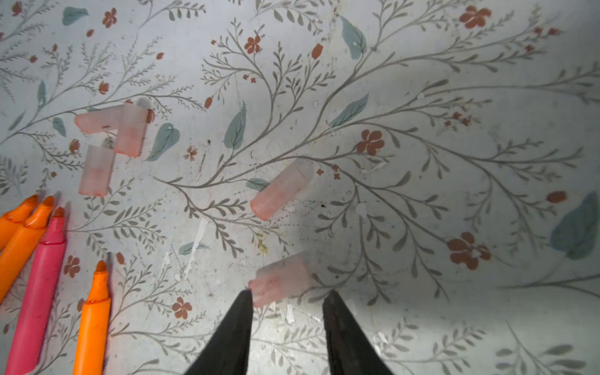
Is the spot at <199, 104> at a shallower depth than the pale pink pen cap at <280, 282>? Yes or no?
No.

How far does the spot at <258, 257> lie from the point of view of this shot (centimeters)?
Close to 13.7 cm.

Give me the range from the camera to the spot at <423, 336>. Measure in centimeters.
The camera is 11.3 cm from the spot at <423, 336>.

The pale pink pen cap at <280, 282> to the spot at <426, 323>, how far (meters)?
Just about 0.083 m.

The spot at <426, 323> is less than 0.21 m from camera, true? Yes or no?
Yes.

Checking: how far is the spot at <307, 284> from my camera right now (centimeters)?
Approximately 12.8 cm.

